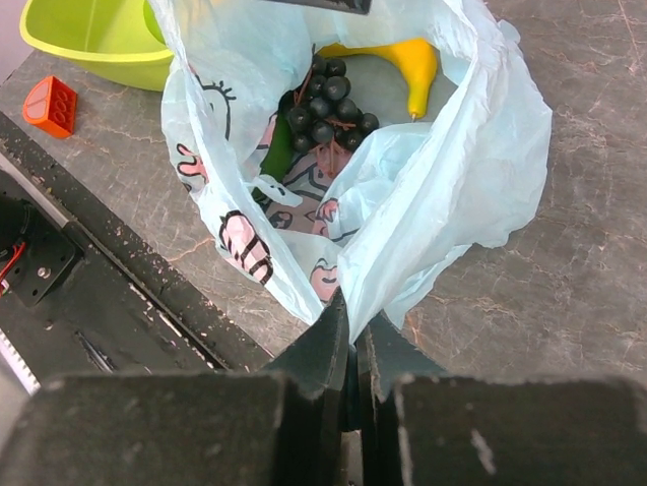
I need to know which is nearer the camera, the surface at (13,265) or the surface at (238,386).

the surface at (238,386)

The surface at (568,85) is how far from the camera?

about 320 mm

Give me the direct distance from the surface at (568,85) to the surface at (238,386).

about 370 mm

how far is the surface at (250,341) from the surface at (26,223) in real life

about 280 mm

